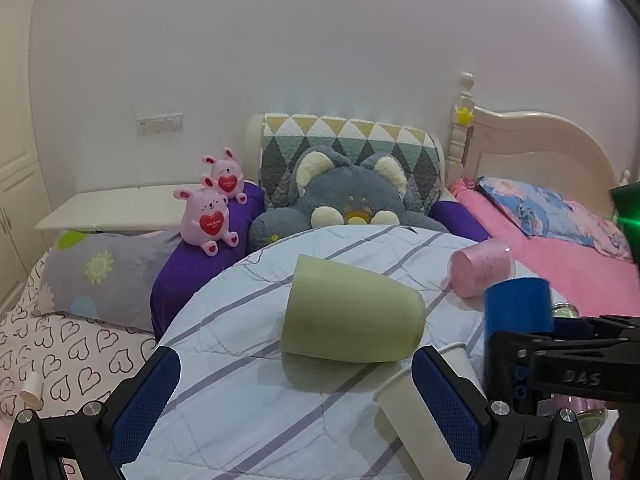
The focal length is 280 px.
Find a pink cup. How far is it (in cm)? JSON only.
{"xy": [478, 266], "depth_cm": 25.6}
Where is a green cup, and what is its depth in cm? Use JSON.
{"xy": [346, 314], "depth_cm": 18.4}
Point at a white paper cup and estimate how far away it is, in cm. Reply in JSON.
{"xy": [400, 400], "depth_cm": 14.2}
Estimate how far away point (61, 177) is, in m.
1.127
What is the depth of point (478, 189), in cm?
100.6
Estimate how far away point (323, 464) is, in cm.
14.8
